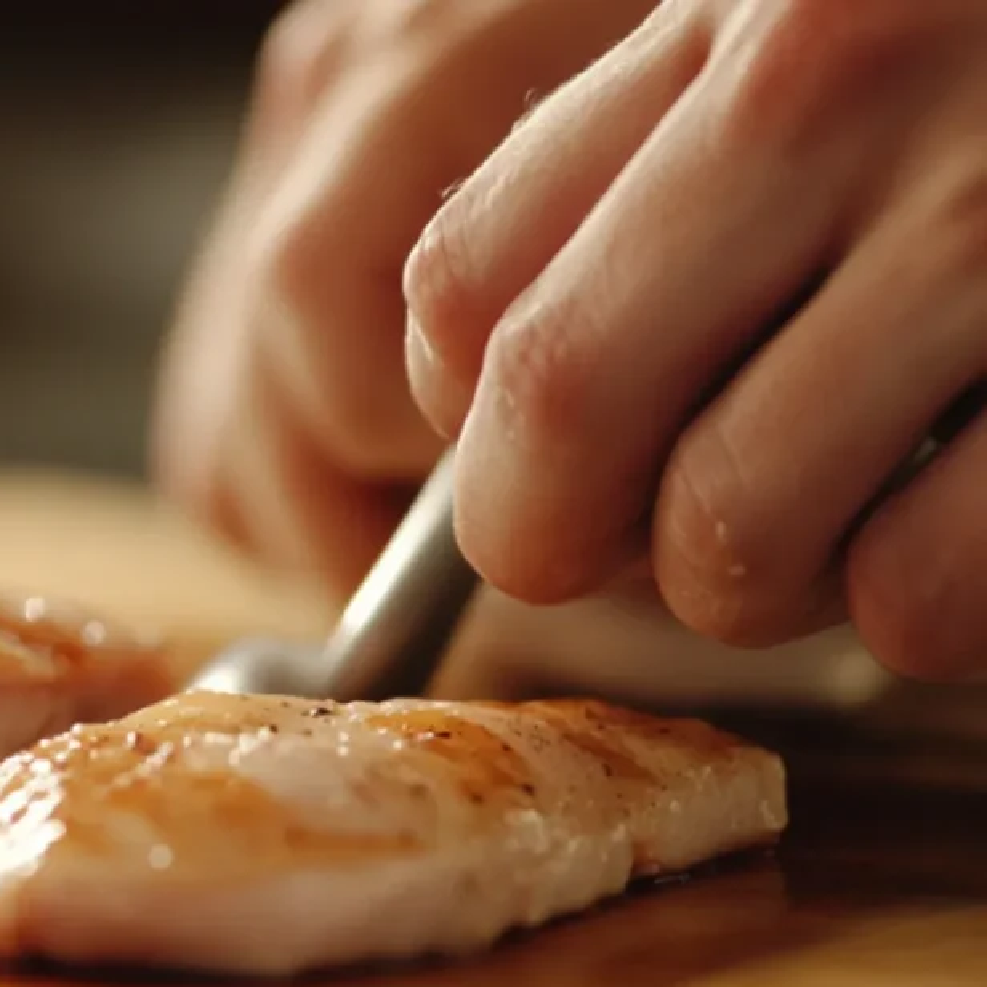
Measured point to point, the cooked chicken breast seen at (334, 830) and the metal tool handle seen at (404, 603) are 12 cm apart.
